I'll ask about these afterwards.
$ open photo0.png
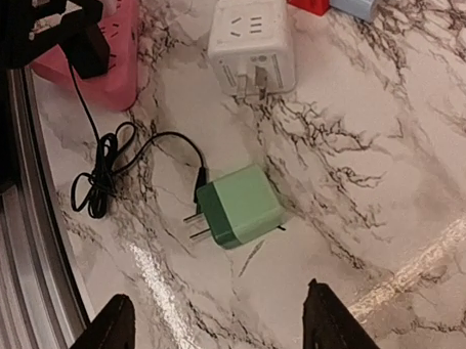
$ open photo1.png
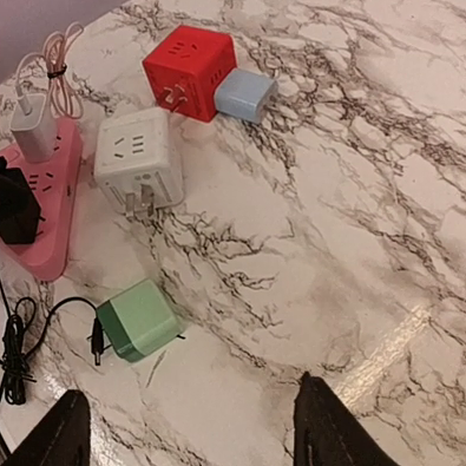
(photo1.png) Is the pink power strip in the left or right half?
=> left
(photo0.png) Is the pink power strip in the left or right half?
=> left
